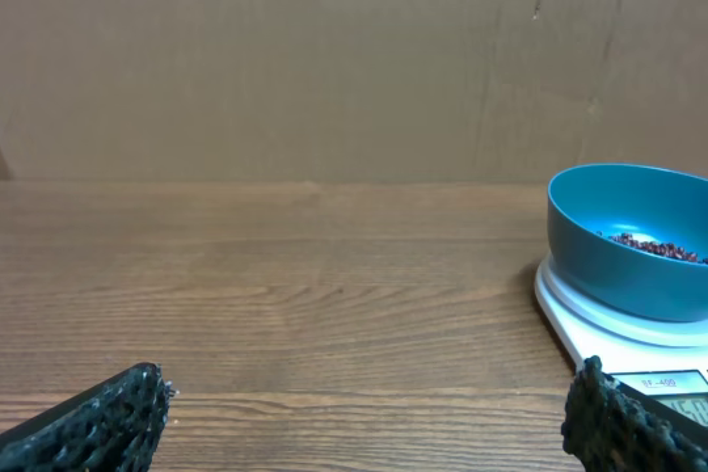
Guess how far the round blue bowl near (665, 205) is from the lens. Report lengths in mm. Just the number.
389
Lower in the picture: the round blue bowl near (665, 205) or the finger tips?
the finger tips
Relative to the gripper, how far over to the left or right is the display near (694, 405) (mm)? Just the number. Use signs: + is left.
-205
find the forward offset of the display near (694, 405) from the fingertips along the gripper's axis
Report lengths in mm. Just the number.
125
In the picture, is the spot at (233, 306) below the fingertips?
no
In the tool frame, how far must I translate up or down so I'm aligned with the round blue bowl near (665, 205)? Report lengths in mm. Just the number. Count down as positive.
+73
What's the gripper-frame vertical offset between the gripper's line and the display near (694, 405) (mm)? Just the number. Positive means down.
+144
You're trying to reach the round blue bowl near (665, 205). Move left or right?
right
